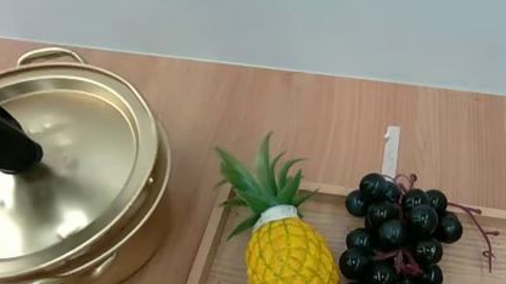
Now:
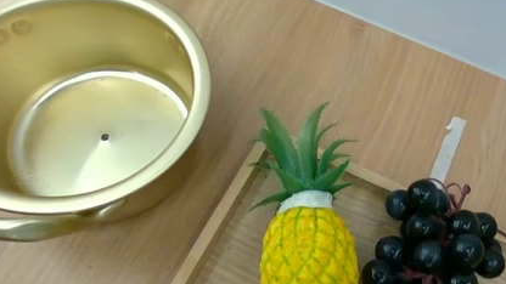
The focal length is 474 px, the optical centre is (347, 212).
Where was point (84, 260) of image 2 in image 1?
out of view
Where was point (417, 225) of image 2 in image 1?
[376, 212]
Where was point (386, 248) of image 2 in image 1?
[355, 239]
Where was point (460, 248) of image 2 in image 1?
[416, 218]
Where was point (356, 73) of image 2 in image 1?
[295, 113]
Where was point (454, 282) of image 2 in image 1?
[420, 249]
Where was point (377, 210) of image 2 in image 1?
[343, 217]
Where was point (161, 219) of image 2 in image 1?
[152, 275]
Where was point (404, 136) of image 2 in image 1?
[350, 152]
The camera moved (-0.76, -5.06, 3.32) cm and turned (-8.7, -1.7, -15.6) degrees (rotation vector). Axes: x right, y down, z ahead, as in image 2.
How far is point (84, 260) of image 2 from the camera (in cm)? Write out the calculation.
Same point in image 1: out of view, so can't triangulate
Depth ≈ 31.2 cm
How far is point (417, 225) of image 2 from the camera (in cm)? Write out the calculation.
Same point in image 1: (376, 212)
Lens distortion: small
Corrected for the turn = (376, 212) rotated by (8.7, 1.7, 15.6) degrees = (399, 150)
Shift in y = 150 − 225 = -75 px
Pixels from centre = 150 − 212 = -62 px
Depth = (focal length × move down − pixels from centre × move ahead) ÷ shift = (474 × (-5.06) − (-62) × 3.32) ÷ (-75) = (-2398.44 − (-205.84)) ÷ (-75) = -2192.6 ÷ (-75) = 29.2 cm
